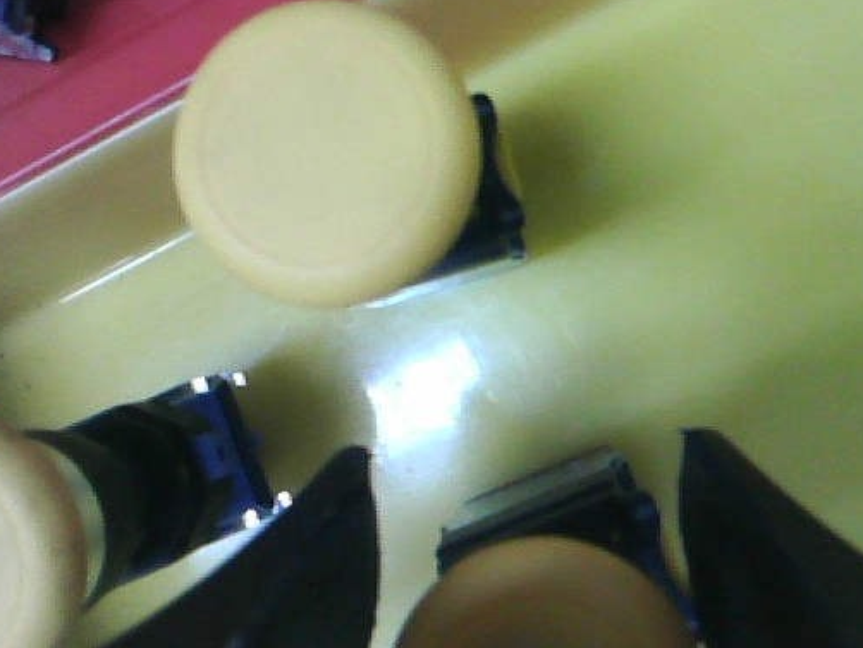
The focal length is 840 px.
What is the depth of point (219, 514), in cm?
15.3
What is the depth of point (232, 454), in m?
0.160
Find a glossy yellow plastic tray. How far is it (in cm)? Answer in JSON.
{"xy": [788, 100], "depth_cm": 17.7}
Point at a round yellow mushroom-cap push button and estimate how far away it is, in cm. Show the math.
Location: (329, 134)
Opposite edges: (213, 49), (439, 256)
Apparent size = √((439 − 213)² + (256 − 49)²) = 306 px
Actual size ≈ 3.9 cm
Distance = focal length × actual size ÷ apparent size = 840 × 3.9 ÷ 306 = 10.7 cm
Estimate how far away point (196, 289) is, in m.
0.184
